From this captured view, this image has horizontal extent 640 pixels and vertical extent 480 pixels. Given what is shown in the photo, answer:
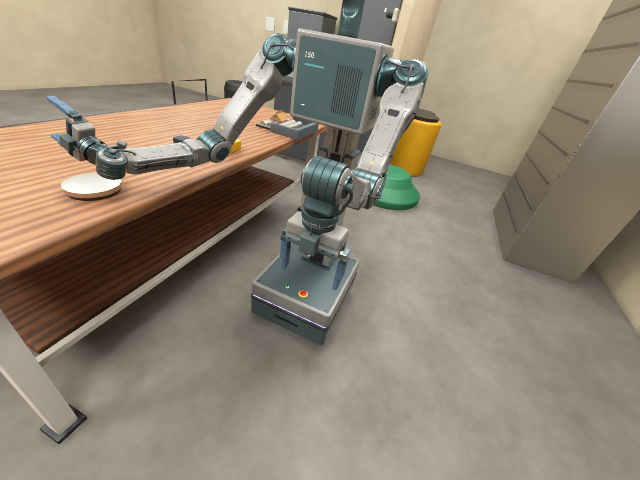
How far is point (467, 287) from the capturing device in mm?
2108

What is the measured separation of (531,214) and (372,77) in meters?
2.06

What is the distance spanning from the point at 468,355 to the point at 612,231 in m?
1.55

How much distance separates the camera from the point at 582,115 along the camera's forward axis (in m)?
2.04

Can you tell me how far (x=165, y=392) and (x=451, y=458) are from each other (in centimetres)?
122.1

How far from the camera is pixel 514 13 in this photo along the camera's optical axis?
12.287 feet

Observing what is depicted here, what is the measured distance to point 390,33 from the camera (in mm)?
3959

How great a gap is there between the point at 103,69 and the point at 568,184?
714.7cm

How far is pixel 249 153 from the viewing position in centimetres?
147.1

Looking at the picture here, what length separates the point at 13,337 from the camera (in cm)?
77.7

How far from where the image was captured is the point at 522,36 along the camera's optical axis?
12.524 feet

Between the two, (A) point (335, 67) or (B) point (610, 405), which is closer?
(A) point (335, 67)

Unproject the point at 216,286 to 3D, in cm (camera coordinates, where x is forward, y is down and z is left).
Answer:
(173.6, 28.2, 62.8)

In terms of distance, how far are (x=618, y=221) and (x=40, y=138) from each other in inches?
135.64

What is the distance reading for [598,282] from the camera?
2.44m

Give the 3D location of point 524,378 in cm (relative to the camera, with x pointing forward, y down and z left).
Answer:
(154.3, 74.8, -110.4)

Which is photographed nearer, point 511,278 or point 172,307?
point 172,307

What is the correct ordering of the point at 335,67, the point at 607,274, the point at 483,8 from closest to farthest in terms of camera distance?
1. the point at 335,67
2. the point at 607,274
3. the point at 483,8

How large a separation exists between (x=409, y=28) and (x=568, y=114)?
1515 millimetres

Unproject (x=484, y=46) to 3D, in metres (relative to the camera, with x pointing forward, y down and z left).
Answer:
(4.014, -2.717, -2.310)

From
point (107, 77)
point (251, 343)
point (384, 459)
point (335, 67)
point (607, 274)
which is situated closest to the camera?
point (335, 67)

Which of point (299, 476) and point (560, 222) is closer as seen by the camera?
point (299, 476)

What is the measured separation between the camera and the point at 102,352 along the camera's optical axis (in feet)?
4.28
